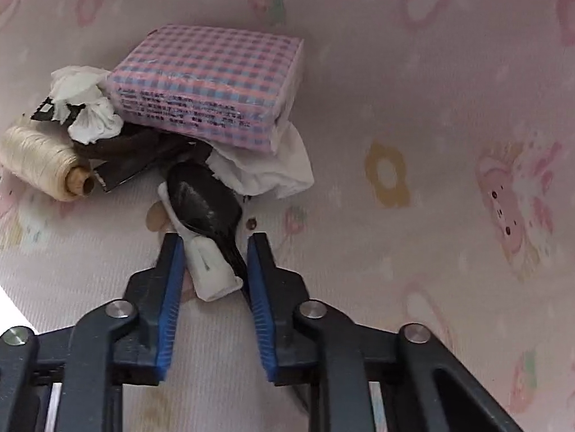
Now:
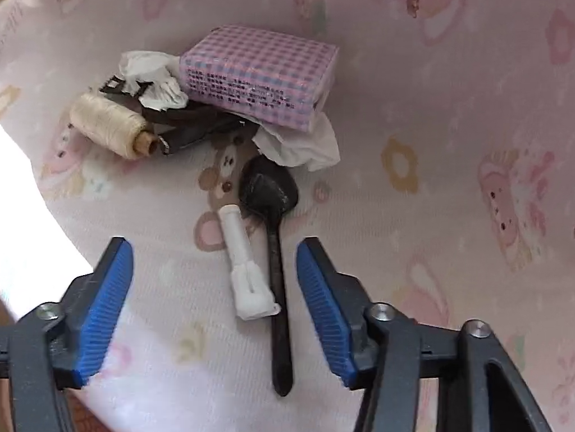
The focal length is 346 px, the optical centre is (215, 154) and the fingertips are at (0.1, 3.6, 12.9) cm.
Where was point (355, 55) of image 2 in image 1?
[323, 47]
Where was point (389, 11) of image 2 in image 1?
out of view
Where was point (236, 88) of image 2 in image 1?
[177, 106]
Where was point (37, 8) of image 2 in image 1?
out of view
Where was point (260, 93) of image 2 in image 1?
[207, 111]
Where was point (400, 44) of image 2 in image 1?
[378, 29]
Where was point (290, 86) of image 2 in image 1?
[241, 100]
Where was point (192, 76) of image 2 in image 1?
[124, 95]
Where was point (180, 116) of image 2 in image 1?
[113, 147]
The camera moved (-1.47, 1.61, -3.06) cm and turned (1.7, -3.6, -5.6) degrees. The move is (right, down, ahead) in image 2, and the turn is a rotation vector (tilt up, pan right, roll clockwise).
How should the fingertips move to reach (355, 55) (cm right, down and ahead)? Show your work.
Same point in image 1: (323, 47)
Lens distortion: too large to triangulate
Depth by eye ≈ 18.1 cm
Right of the camera ≈ 8.0 cm
Down from the camera ≈ -5.7 cm
Offset = (right, down, depth) − fingertips = (8.0, -5.7, 18.1) − (0.1, 3.6, 12.9) = (7.9, -9.3, 5.2) cm
Between the fingers? no
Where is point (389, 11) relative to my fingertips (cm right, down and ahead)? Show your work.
Same point in image 1: out of view, so can't triangulate
Depth by eye ≈ 15.4 cm
Right of the camera ≈ 9.2 cm
Down from the camera ≈ -7.5 cm
Offset = (right, down, depth) − fingertips = (9.2, -7.5, 15.4) − (0.1, 3.6, 12.9) = (9.1, -11.1, 2.5) cm
Between the fingers? no
